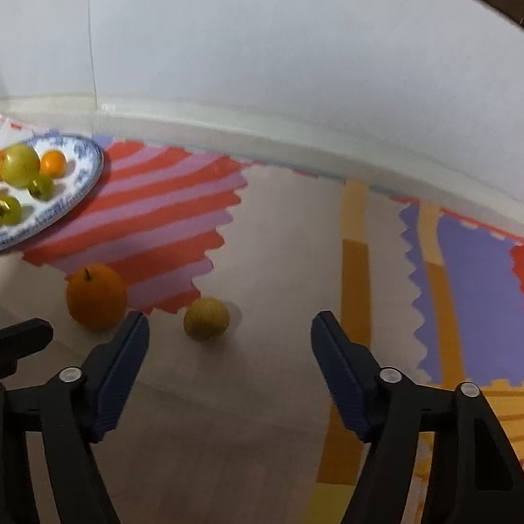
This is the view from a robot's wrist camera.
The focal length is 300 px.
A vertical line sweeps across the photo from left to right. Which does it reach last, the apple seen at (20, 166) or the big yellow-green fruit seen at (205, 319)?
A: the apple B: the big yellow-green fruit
B
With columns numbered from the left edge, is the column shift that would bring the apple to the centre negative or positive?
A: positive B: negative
A
